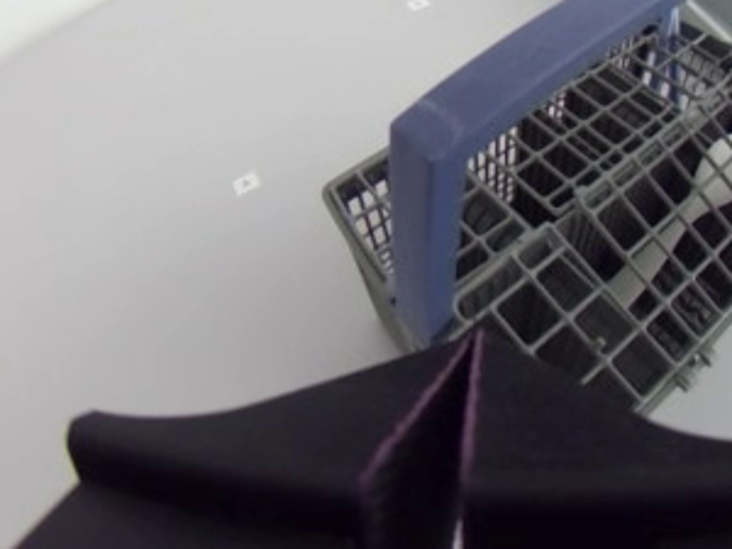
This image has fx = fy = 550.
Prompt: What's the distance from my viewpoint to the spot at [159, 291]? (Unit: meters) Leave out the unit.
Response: 0.359

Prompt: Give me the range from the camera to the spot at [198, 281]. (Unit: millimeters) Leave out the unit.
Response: 358

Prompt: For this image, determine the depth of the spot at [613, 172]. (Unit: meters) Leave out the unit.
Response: 0.192

